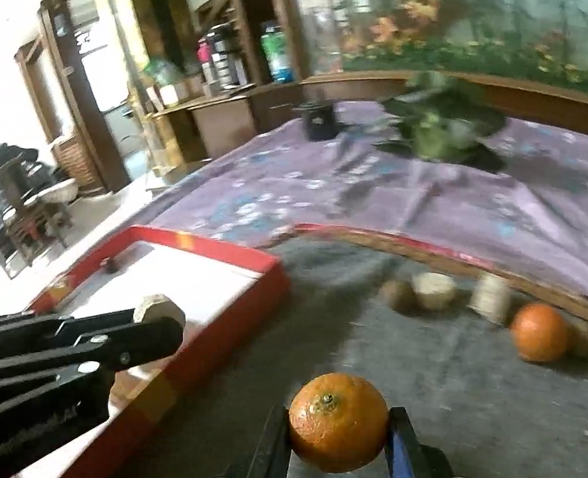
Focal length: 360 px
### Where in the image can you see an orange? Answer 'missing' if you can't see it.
<338, 422>

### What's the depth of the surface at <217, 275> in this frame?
The surface at <217, 275> lies at roughly 30.7 cm from the camera.

